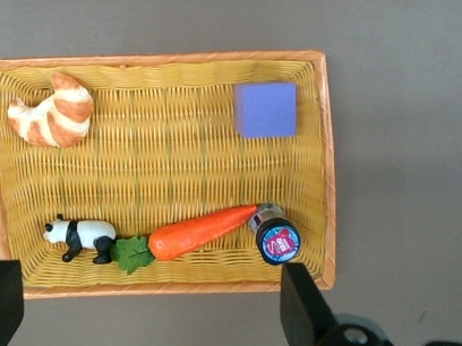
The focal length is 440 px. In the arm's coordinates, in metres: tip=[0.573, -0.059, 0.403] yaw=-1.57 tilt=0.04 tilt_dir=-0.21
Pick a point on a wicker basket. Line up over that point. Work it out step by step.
Wicker basket: pixel (164, 157)
Going straight down, the gripper lands at: (169, 154)
Offset right in the picture ~ -0.006 m
Offset up in the picture ~ -0.004 m
Picture right, in the arm's axes = (cos(yaw), sin(yaw)) = (cos(-1.57), sin(-1.57)) = (0.001, -1.000)
Picture up, in the arm's axes = (-sin(yaw), cos(yaw)) = (1.000, 0.001)
Move = offset right * picture right + offset up * picture up = -0.006 * (0.001, -1.000) + (-0.004) * (1.000, 0.001) = (-0.004, 0.006) m
Target = tip + move = (0.573, -0.059) + (-0.004, 0.006) = (0.569, -0.053) m
Length of the move = sqrt((-0.004)**2 + 0.006**2) = 0.007 m
Lined up before moving (within 0.02 m)? 0.007 < 0.02, so yes
